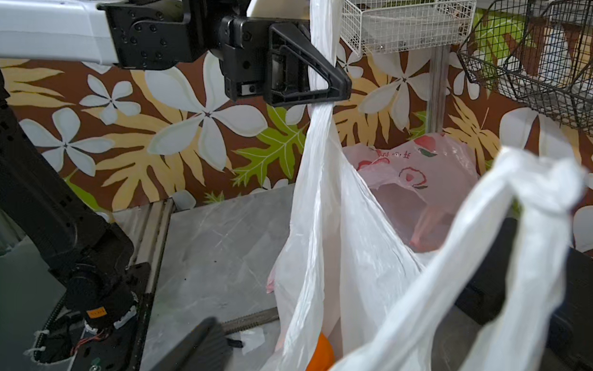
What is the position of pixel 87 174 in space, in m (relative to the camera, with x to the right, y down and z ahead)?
(-0.440, -0.028, 0.799)

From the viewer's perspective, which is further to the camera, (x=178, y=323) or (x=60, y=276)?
(x=178, y=323)

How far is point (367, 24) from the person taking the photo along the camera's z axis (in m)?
0.57

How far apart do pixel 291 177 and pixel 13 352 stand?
22.44 inches

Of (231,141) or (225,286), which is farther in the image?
(231,141)

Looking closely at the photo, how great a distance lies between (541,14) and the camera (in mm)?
446

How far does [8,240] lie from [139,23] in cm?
68.8

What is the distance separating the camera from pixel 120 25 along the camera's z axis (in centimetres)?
32.5

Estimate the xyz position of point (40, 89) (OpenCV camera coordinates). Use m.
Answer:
(-0.468, -0.173, 0.693)

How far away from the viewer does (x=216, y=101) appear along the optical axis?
29.98 inches

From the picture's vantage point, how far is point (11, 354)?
595 millimetres

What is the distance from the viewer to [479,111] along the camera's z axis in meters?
0.71

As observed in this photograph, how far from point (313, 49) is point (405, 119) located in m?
0.71

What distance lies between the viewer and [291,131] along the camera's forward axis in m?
0.84

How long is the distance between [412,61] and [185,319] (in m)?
0.73

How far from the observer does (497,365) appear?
7.9cm
